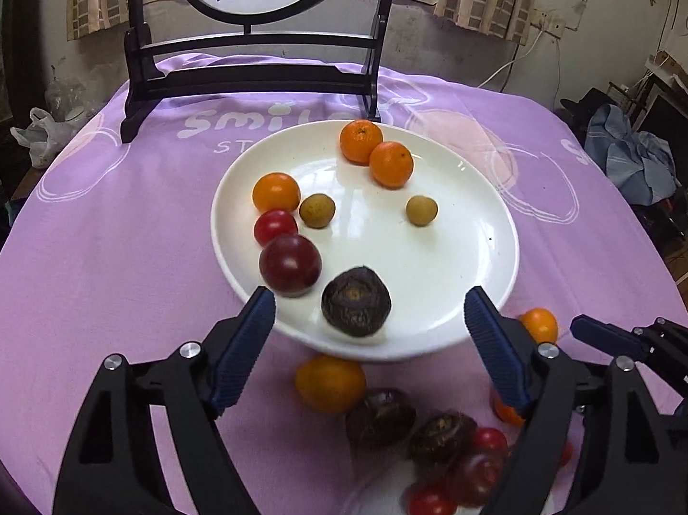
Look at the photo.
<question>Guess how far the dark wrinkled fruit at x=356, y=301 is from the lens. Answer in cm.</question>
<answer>It's roughly 17.5 cm from the lens.</answer>
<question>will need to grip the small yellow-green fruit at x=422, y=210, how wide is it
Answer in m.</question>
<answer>About 0.028 m.</answer>
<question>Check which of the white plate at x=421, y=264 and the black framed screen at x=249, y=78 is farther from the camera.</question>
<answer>Probably the black framed screen.</answer>
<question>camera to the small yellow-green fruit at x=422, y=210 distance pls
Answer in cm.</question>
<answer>Approximately 24.9 cm.</answer>
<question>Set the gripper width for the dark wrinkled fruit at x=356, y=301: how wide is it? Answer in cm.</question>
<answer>Roughly 4.3 cm.</answer>
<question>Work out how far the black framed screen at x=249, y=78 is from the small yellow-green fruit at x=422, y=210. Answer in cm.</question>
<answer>Approximately 29.3 cm.</answer>
